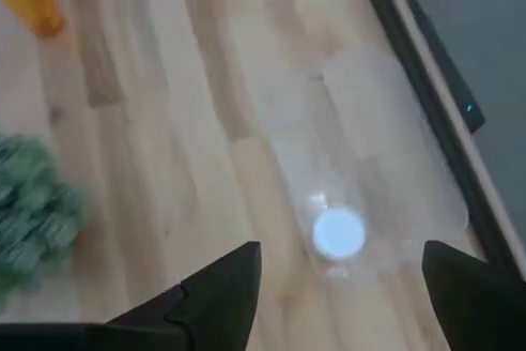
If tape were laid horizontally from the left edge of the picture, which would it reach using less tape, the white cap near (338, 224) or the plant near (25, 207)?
The plant
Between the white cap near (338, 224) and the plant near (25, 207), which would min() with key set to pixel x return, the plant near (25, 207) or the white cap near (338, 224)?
The plant
